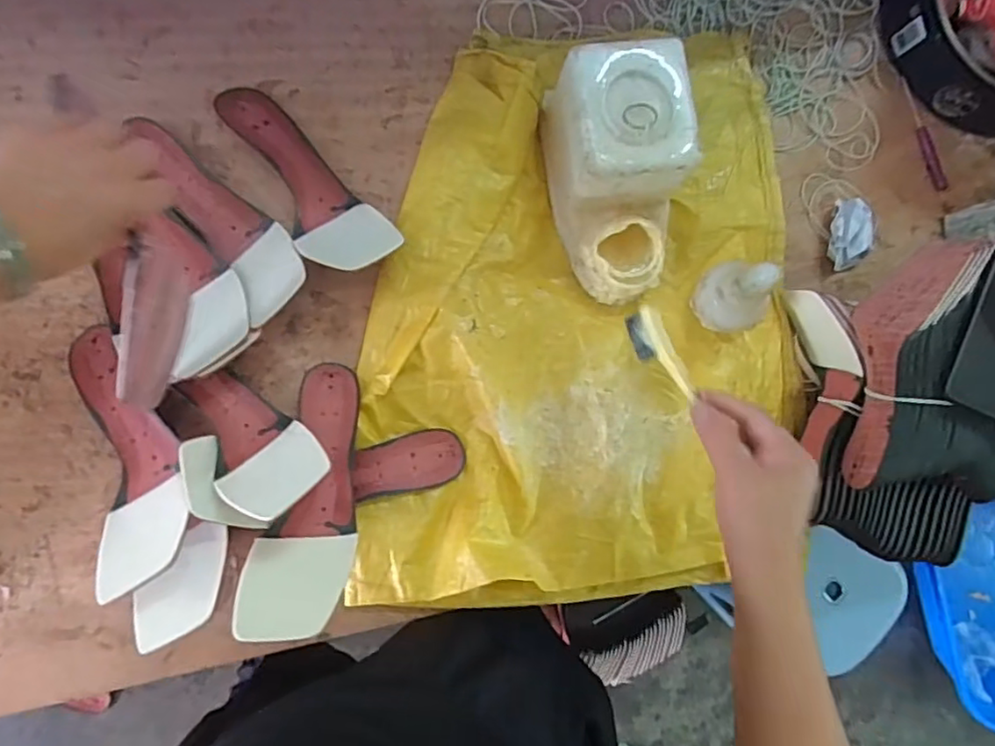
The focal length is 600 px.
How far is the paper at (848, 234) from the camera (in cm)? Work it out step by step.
Edges: (854, 197), (846, 270)
Physical span ~ 7.9 cm
Apparent span = sqrt((854 - 846)**2 + (270 - 197)**2) = 73 px
Distance = focal length * physical span / apparent span = 600 * 7.9 / 73 = 64.9 cm
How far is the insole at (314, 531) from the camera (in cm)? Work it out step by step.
Edges: (347, 367), (259, 642)
Physical span ~ 26.0 cm
Apparent span = sqrt((347 - 259)**2 + (642 - 367)**2) = 289 px
Distance = focal length * physical span / apparent span = 600 * 26.0 / 289 = 54.0 cm
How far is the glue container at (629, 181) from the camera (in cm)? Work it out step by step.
Edges: (588, 43), (625, 302)
Physical span ~ 24.3 cm
Apparent span = sqrt((625 - 588)**2 + (302 - 43)**2) = 262 px
Distance = focal length * physical span / apparent span = 600 * 24.3 / 262 = 55.6 cm
